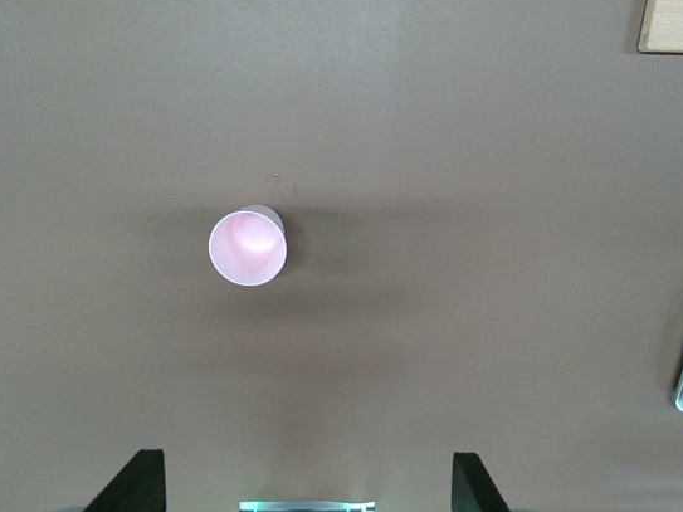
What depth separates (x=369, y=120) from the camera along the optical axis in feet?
1.720

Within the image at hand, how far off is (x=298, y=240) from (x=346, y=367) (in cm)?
17.7

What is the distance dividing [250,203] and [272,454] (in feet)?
1.130

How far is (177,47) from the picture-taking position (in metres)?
0.494

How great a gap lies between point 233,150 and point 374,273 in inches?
8.29

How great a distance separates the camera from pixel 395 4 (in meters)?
0.492

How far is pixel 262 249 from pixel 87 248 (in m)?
0.199

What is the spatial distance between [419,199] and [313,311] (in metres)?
0.182

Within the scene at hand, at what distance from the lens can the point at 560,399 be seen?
0.643 m

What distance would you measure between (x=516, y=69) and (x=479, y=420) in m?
0.437

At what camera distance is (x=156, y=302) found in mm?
576

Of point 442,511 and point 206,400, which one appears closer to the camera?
point 206,400

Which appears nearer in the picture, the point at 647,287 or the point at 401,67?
the point at 401,67

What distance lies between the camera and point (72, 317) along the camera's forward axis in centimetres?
57.7

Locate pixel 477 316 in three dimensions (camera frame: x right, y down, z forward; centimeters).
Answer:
(16.8, 7.5, 59.9)

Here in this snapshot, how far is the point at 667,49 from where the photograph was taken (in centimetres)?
51.4

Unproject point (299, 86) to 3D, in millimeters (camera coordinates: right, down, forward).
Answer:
(-43, -175, 511)

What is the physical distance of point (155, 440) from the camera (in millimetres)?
635

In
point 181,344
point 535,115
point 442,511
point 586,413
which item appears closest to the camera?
point 535,115

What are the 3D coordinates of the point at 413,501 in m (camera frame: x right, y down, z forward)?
(0.103, 0.355, 0.686)

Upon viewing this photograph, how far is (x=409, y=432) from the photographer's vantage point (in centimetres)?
64.8

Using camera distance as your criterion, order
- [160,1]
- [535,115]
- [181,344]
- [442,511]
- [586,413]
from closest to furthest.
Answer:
[160,1] → [535,115] → [181,344] → [586,413] → [442,511]

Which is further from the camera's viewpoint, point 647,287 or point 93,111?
point 647,287
